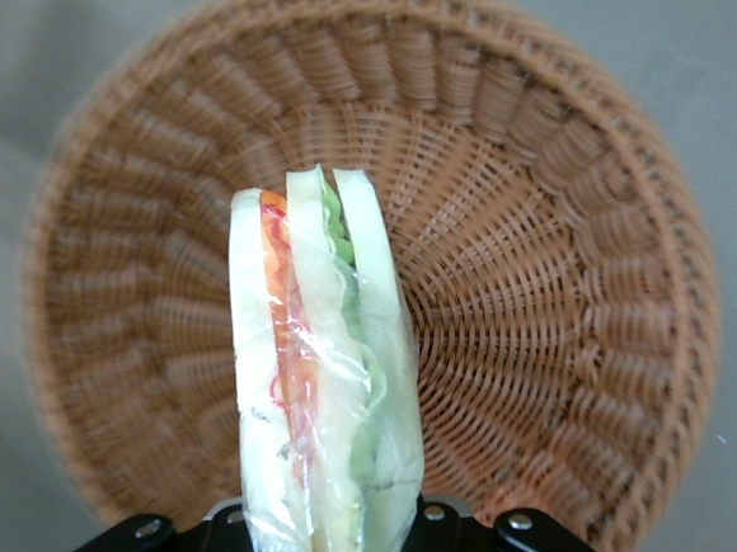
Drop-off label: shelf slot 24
Give me the range from the camera to the basket weave at x=540, y=297. Use mm.
It's roughly 230 mm from the lens.
Which is the more faraway one, the spot at x=85, y=6 or the spot at x=597, y=471?
It would be the spot at x=85, y=6.
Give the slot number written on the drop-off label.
The drop-off label says slot 24.
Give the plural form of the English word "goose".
The plural of "goose" is "geese".
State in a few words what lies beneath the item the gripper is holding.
A round wicker basket
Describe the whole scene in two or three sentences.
A black gripper holds a sandwich in clear plastic wrap, with white bread and red and green fillings. Below it is a round brown wicker basket with nothing else visible inside. The basket rests on a plain grey surface.
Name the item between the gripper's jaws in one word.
Sandwich
